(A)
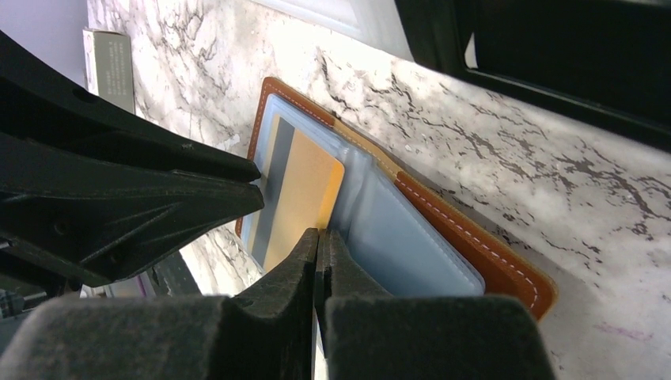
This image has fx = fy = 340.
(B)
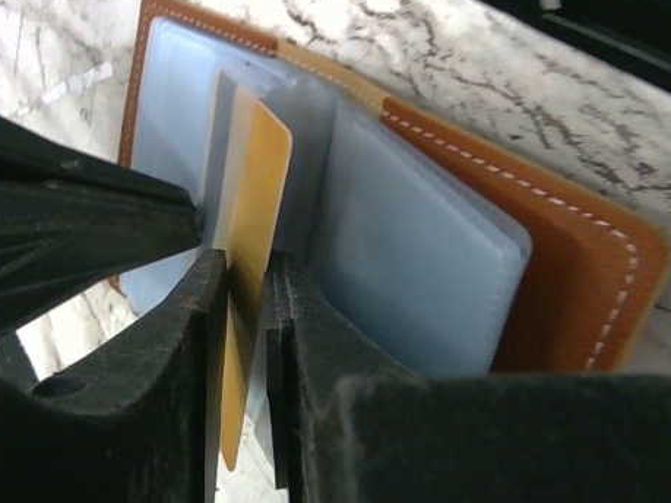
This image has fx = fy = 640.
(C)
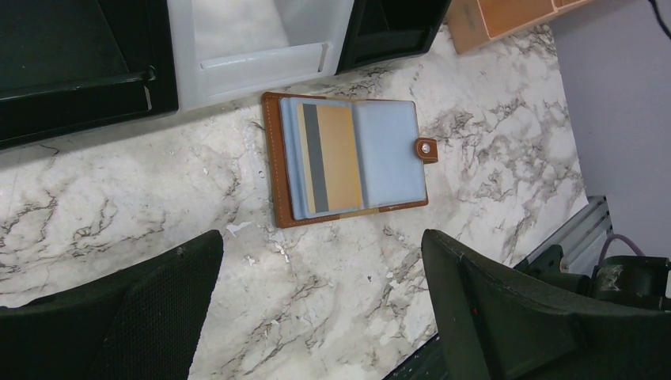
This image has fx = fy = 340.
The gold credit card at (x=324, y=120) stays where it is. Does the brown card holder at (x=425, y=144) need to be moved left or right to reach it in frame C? Left.
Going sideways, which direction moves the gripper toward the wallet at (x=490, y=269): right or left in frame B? Right.
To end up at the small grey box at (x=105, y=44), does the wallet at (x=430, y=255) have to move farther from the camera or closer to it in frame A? Farther.
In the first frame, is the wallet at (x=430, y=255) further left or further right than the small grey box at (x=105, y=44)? Right.
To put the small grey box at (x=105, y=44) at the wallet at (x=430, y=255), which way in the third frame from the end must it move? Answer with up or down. Down.
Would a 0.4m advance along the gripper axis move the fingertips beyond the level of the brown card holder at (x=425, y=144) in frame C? Yes.
